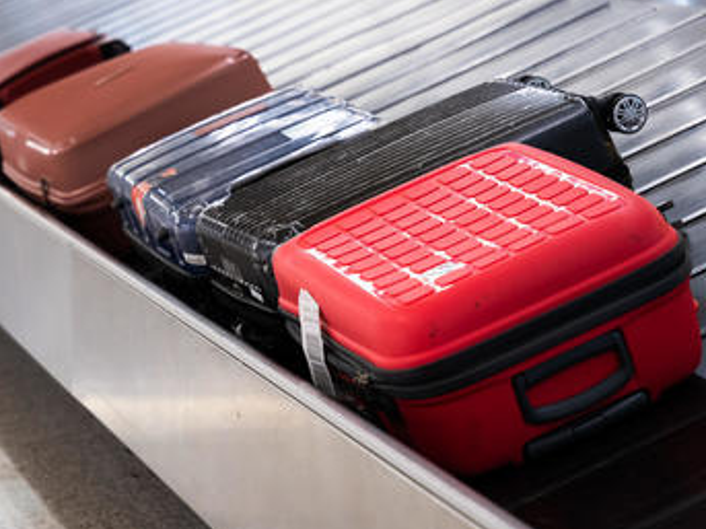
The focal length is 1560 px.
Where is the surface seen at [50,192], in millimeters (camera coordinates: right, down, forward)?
(-683, -163, 3492)

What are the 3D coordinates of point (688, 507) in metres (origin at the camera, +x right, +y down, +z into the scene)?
(0.40, 0.29, 1.87)

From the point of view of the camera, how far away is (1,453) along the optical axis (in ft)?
11.4

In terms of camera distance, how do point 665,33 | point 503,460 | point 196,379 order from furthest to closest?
point 665,33, point 196,379, point 503,460

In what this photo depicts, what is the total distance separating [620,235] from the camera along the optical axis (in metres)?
1.97

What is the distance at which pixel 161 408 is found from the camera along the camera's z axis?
8.55 ft

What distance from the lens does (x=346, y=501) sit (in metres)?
1.92

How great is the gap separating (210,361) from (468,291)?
56cm

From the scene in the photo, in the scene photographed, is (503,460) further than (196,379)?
No

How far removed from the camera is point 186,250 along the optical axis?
9.08ft

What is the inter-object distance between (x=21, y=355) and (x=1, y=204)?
0.82m

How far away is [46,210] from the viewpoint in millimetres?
3575

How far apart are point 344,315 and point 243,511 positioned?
420 mm

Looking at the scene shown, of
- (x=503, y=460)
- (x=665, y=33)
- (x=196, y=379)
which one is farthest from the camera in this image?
(x=665, y=33)

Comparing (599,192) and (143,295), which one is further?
(143,295)

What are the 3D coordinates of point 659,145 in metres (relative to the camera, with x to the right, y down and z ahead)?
(0.55, -0.22, 2.84)

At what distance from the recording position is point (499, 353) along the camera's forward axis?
1914mm

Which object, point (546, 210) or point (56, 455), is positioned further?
point (56, 455)

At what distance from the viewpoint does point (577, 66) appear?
3372mm

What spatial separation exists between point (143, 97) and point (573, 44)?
98 centimetres

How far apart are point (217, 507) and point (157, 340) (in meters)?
0.33

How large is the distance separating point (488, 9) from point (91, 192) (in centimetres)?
123

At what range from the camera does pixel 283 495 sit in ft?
7.00
